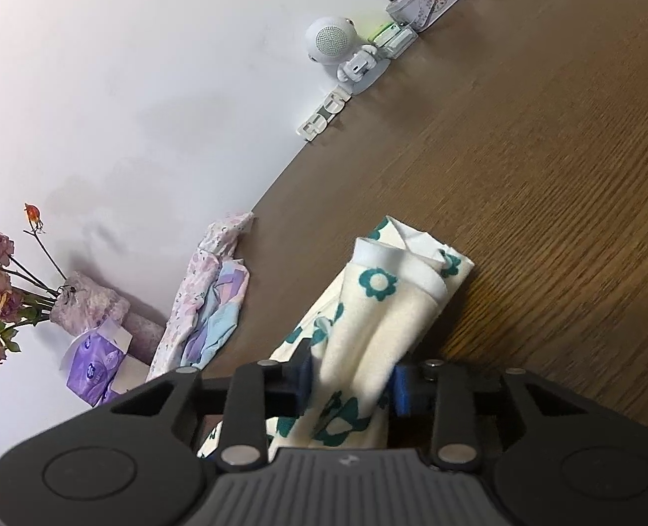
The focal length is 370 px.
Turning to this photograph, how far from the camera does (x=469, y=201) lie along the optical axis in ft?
0.649

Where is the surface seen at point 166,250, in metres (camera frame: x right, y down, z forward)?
(-0.318, -0.023, 0.702)

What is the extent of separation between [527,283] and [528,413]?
0.090m

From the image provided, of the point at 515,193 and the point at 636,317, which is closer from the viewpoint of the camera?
the point at 636,317

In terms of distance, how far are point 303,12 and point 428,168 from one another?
1.466ft

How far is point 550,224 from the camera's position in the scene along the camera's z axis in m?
0.142

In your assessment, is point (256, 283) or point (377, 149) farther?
point (256, 283)

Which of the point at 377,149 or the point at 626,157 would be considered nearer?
the point at 626,157

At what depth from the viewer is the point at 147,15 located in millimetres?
474

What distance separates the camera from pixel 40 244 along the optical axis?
642mm

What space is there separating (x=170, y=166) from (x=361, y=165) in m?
0.419

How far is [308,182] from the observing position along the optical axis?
47.2cm

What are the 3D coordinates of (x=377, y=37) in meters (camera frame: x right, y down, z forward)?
(0.078, -0.350, 0.497)

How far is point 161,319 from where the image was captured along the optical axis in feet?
2.551

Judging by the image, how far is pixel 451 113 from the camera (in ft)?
0.883

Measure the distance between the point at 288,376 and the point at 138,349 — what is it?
68.1 cm

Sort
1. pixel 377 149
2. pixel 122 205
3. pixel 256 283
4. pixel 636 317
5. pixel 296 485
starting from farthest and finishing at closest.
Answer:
pixel 122 205 → pixel 256 283 → pixel 377 149 → pixel 636 317 → pixel 296 485

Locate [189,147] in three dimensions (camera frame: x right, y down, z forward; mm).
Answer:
(-241, -204, 609)

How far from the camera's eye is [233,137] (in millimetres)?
610

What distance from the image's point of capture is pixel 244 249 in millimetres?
546

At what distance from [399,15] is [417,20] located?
0.033 metres

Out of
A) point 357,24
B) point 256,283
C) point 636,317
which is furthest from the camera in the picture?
point 357,24

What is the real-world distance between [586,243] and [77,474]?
0.170m
